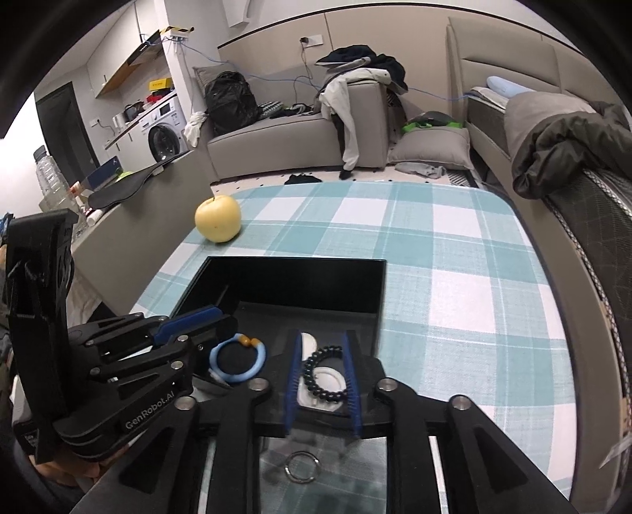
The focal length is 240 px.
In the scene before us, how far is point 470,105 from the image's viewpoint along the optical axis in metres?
1.041

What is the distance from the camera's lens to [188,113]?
138.2 centimetres

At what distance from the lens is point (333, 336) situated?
0.728 ft

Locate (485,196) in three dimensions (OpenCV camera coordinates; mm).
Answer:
(286, -136, 345)

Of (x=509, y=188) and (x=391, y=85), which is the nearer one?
(x=509, y=188)

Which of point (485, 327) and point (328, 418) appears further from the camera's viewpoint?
point (485, 327)

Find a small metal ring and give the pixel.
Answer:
(302,467)

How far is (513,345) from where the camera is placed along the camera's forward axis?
17.2 centimetres

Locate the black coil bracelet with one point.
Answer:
[321, 372]

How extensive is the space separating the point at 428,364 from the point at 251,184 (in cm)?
151.3

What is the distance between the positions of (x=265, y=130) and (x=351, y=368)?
1.433 metres

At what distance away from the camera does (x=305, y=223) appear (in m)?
0.364

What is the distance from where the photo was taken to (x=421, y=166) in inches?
44.84

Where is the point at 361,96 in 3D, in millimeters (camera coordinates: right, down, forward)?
(185, -861, 944)

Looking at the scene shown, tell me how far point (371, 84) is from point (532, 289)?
115.7 cm

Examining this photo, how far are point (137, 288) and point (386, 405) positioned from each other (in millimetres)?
476

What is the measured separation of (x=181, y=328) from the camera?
146 mm

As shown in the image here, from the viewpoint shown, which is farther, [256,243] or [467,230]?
[256,243]

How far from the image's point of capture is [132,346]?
0.424 ft
